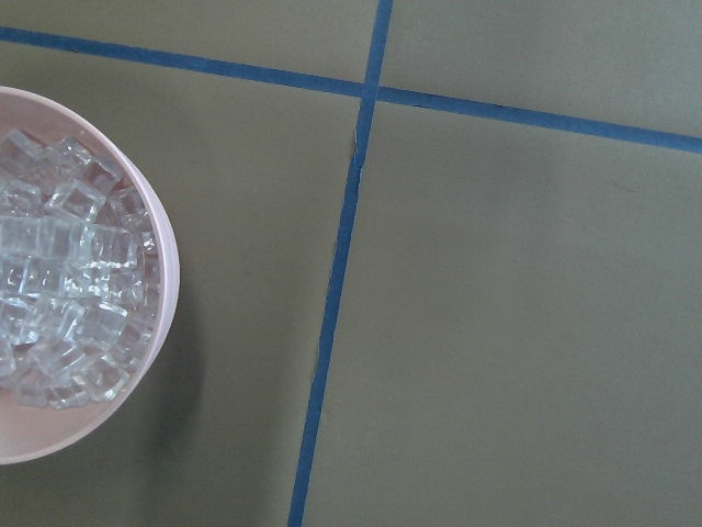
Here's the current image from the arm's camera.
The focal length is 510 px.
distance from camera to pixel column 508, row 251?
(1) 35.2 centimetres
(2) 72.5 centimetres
(1) 35.2 centimetres
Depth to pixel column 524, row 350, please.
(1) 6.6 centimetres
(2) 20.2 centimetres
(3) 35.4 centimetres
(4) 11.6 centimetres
(3) 35.4 centimetres
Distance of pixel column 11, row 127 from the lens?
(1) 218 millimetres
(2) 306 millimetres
(2) 306 millimetres
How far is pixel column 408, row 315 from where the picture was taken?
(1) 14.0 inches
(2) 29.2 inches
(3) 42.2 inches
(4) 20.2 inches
(1) 14.0 inches
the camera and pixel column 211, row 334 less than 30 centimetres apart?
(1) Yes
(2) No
(2) No
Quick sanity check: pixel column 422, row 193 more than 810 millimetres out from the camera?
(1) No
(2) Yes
(1) No
